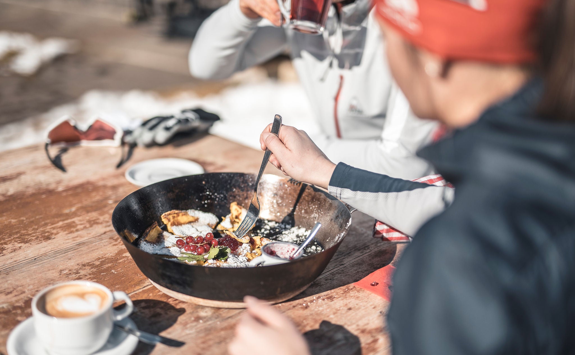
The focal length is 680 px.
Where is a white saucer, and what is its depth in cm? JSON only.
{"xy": [161, 170], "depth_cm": 113.1}
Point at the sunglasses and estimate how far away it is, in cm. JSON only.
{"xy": [82, 137], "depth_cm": 123.4}
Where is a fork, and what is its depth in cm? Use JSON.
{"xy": [255, 199], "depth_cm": 93.3}
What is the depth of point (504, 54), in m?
0.56
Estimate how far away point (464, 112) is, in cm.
60.2
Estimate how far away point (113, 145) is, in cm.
122.7
